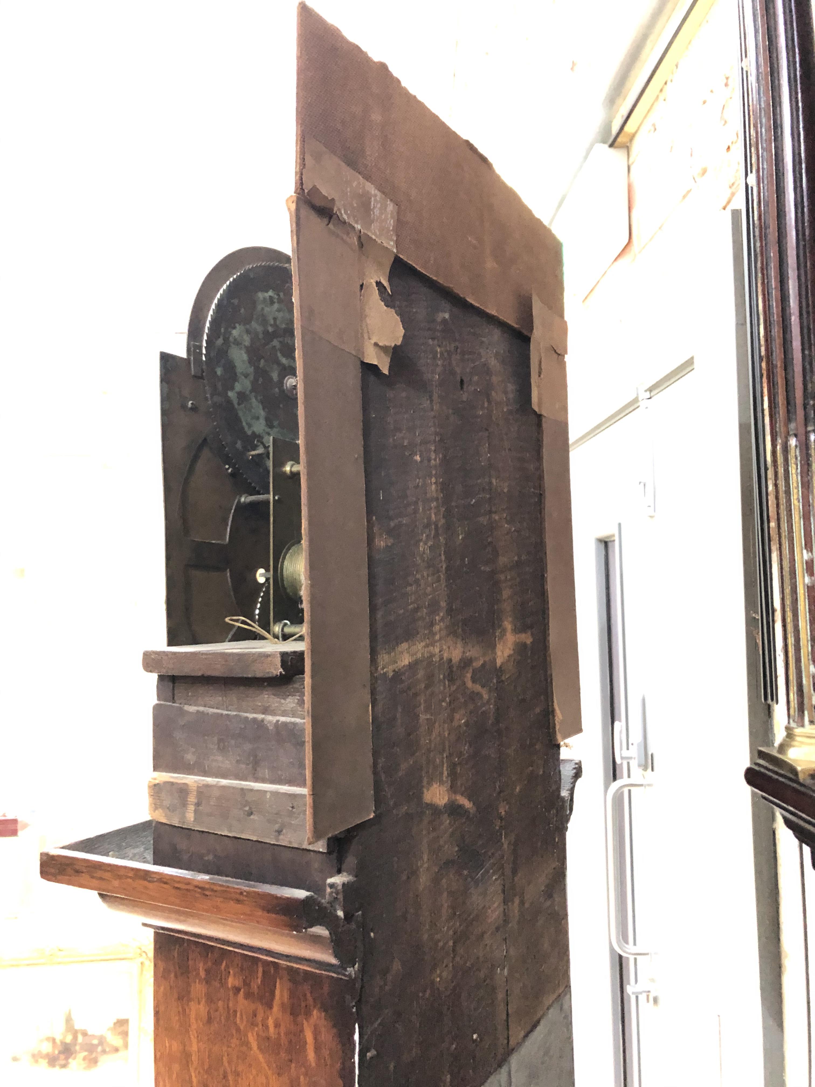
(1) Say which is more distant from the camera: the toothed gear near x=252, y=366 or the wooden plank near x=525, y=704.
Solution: The toothed gear.
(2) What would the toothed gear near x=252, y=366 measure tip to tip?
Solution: 24.7 centimeters.
